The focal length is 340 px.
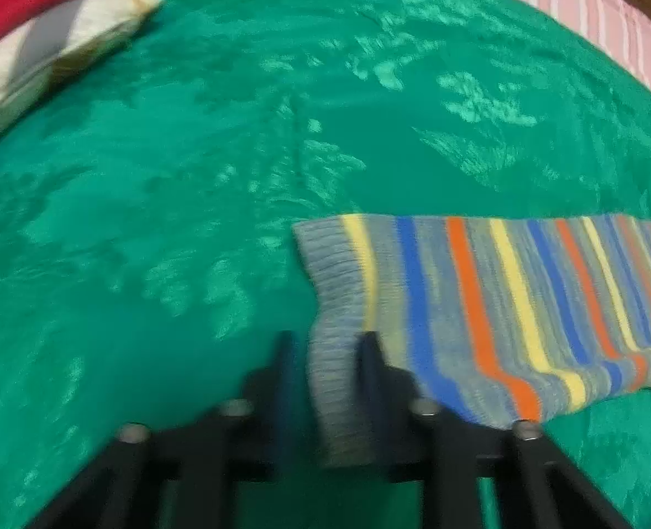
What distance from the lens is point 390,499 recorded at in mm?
95

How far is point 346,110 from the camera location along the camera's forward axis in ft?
0.608

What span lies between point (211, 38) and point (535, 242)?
272 mm

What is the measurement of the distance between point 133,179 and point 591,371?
9.22 inches

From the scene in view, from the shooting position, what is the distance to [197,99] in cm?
17.9

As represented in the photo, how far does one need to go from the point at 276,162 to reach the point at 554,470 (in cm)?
16.1

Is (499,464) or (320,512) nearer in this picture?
(499,464)

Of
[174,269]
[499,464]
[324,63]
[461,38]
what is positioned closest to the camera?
[499,464]

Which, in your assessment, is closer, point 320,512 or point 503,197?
point 320,512

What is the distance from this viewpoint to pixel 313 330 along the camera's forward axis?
0.399 feet

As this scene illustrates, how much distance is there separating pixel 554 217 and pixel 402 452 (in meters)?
0.168

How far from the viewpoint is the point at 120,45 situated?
217 mm

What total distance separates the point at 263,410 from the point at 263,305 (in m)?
0.049

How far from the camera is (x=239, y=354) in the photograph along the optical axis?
114mm

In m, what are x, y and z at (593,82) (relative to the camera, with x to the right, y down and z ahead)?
(0.401, -0.267, 0.336)

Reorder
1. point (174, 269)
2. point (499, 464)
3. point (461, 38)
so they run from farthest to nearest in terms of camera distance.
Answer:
point (461, 38) → point (174, 269) → point (499, 464)

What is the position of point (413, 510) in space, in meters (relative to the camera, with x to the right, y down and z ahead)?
(0.030, 0.085, 0.093)

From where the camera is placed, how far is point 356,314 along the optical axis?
123 millimetres

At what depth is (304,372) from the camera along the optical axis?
0.375ft

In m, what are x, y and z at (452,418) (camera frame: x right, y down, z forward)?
(0.030, 0.037, 0.072)

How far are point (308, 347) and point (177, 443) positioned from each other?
0.061 m

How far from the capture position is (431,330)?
0.124 metres

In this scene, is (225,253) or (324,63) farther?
(324,63)
